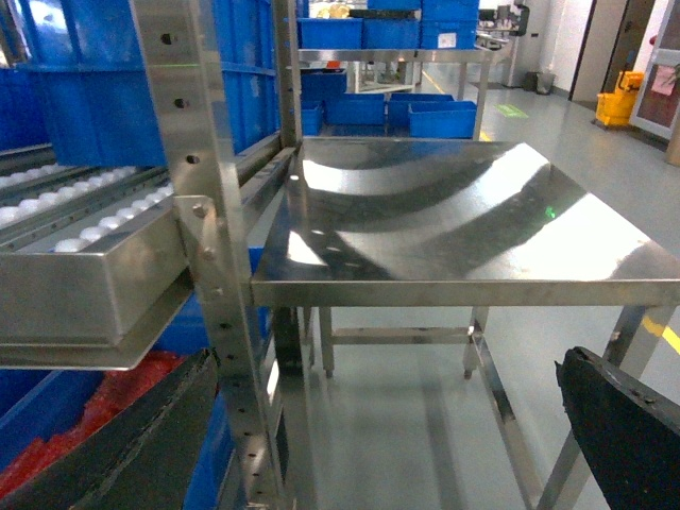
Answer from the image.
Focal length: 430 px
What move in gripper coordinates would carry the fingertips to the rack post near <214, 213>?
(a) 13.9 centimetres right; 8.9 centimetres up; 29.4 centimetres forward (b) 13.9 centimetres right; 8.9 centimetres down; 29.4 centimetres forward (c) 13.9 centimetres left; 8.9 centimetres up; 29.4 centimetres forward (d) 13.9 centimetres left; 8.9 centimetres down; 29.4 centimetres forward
d

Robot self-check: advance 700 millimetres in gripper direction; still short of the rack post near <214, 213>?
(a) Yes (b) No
b

